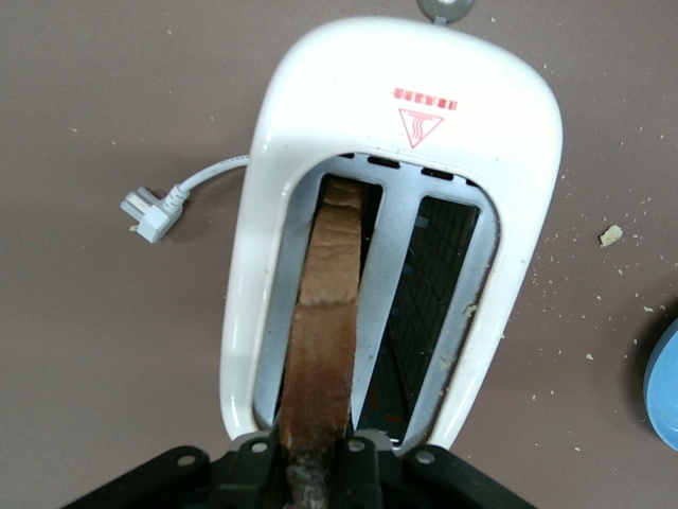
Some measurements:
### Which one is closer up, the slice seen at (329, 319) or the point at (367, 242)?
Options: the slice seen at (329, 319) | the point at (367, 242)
the slice seen at (329, 319)

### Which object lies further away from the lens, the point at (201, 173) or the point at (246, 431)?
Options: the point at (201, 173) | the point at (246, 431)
the point at (201, 173)

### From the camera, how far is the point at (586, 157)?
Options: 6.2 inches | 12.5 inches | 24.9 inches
12.5 inches

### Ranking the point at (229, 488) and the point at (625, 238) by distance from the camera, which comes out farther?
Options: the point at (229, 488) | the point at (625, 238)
the point at (625, 238)

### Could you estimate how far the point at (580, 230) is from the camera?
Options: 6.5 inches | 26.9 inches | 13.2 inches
13.2 inches

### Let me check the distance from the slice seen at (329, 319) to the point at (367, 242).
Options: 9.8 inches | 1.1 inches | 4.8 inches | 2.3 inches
2.3 inches

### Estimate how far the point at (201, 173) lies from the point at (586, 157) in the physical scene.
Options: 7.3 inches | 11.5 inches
11.5 inches

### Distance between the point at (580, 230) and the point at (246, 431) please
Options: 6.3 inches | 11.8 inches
11.8 inches

